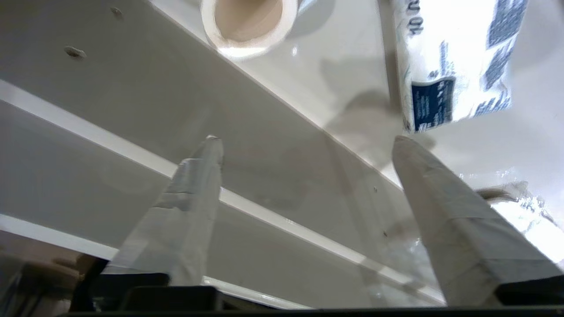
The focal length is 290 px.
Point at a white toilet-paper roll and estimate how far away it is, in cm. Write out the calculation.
Position in the image: (247, 24)
Edges: (204, 30), (290, 30)
Apparent span = 290 - 204 = 86 px
Physical span ≈ 5.2 cm
Distance = focal length × physical span / apparent span = 290 × 5.2 / 86 = 17.5 cm
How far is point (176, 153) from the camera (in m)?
0.191
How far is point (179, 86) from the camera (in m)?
0.227
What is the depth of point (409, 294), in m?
0.317
